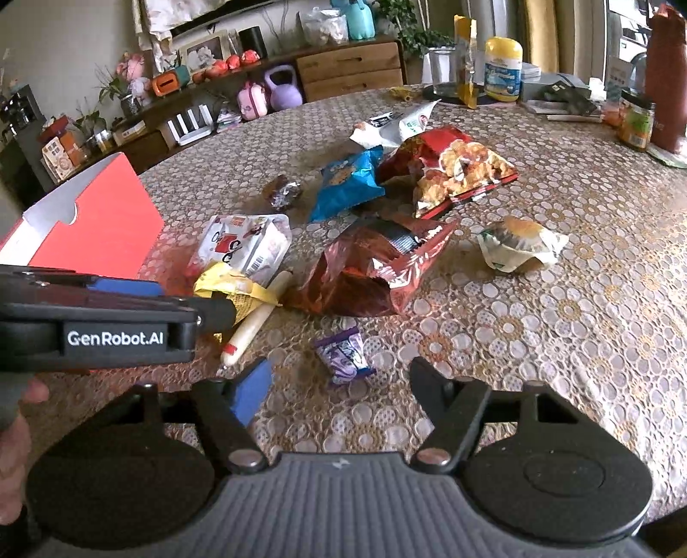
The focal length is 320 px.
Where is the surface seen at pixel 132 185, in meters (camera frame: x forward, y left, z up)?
(0.286, 0.226, 0.110)

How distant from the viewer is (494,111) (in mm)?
396

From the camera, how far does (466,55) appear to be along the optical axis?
0.360 meters

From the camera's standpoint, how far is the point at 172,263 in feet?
0.949

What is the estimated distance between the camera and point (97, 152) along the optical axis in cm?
158.2

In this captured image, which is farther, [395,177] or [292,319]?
[395,177]

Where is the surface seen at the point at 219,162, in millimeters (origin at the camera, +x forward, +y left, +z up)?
(433, 179, 186)

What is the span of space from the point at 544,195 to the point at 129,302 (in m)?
0.324

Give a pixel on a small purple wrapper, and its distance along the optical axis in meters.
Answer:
(344, 352), 0.178 meters

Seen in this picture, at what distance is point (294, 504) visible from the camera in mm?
44

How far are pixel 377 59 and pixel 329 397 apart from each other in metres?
1.617

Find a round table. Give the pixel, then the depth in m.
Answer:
(579, 343), 0.157 m

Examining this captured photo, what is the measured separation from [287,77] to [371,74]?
1.407 ft

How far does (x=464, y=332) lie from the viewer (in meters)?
0.183

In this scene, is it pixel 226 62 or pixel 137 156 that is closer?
pixel 226 62

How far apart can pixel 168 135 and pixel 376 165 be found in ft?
5.911

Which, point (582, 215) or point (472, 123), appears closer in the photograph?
point (582, 215)

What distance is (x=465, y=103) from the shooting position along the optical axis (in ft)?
1.352

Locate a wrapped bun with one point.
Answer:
(519, 247)

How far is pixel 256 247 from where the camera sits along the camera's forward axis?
0.222m
